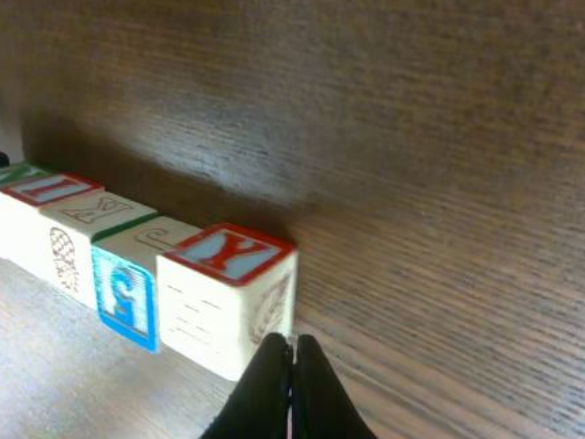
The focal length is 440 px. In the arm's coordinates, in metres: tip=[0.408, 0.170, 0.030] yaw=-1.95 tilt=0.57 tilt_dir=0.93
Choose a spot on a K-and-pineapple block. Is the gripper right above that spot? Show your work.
K-and-pineapple block: pixel (230, 269)
Spot straight below the gripper: (358, 285)
Offset right in the picture ≈ -0.028 m
Offset up in the picture ≈ 0.007 m
Picture right, in the arm's axes = (cos(yaw), sin(yaw)) = (cos(-1.95), sin(-1.95)) = (-0.370, -0.929)
Picture up, in the arm's axes = (-sin(yaw), cos(yaw)) = (0.929, -0.370)
Move = offset right · picture right + offset up · picture up = -0.028 · (-0.370, -0.929) + 0.007 · (0.929, -0.370) = (0.017, 0.023) m
Target = tip + move = (0.408, 0.170) + (0.017, 0.023) = (0.425, 0.193) m
Distance to move = √(0.017² + 0.023²) = 0.029 m
Lined up (within 0.02 m)? 0.029 ≥ 0.02, so no
